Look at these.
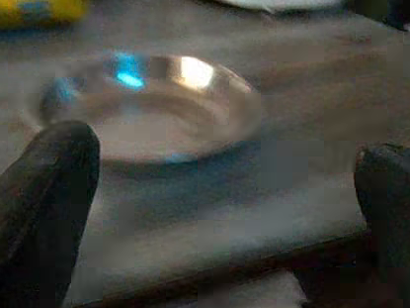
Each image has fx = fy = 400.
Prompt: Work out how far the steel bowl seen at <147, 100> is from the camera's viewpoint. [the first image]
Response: Close to 30.6 cm.

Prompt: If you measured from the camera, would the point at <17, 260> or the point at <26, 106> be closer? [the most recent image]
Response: That's the point at <17, 260>.

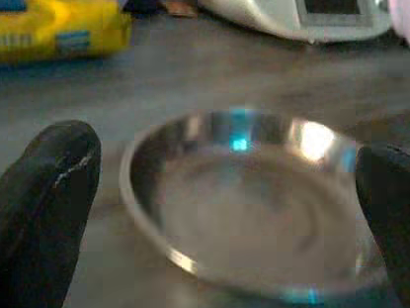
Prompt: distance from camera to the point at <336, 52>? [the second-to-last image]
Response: Roughly 43.3 cm from the viewpoint.

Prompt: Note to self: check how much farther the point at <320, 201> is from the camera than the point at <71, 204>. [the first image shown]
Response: 15.0 cm behind.

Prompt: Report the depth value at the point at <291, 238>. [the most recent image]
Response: It's about 21.1 cm away.

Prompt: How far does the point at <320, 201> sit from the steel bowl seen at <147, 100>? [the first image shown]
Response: My estimate is 14.9 cm.

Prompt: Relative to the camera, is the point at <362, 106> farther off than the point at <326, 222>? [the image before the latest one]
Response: Yes

